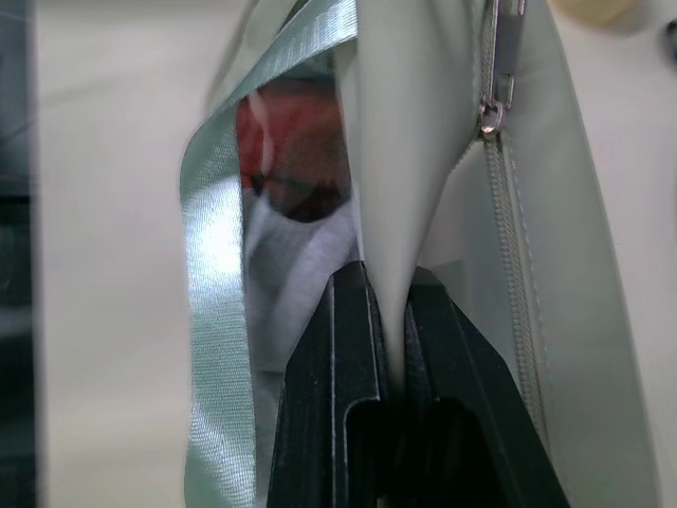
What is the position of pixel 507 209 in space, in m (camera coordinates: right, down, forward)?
(0.041, -0.010, 0.097)

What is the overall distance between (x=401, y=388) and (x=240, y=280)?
60 mm

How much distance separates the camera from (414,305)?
6.8cm

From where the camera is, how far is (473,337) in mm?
66

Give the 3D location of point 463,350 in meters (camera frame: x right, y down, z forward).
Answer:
(0.020, 0.015, 0.064)

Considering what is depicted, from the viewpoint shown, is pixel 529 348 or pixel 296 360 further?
pixel 529 348

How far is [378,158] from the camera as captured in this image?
7.8cm

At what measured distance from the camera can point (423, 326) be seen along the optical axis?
0.07 metres

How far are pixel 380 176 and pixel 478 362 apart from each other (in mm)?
36

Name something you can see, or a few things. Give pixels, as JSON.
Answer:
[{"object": "metal slider", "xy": [490, 111]}]

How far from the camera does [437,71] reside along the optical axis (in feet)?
0.27

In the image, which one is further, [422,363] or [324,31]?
[324,31]

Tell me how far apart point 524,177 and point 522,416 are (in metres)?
0.07

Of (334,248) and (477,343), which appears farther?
(334,248)

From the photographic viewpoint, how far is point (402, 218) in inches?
2.95

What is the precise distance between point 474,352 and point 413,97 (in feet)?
0.16

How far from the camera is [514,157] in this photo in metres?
0.10

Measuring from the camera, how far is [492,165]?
0.10 m
